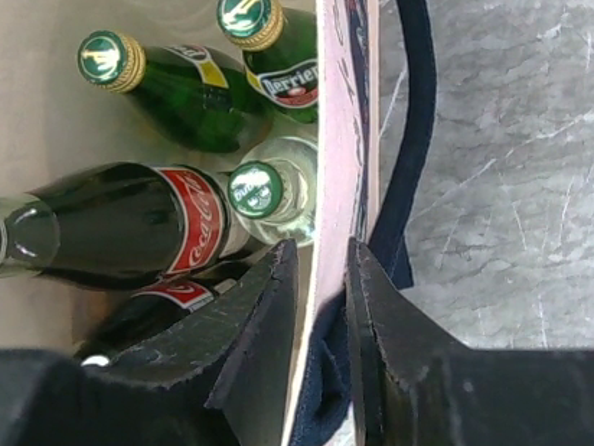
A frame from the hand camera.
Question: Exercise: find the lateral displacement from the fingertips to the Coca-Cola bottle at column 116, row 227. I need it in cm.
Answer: left by 8.9 cm

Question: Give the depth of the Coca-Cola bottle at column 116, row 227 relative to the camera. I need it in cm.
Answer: 23.6 cm

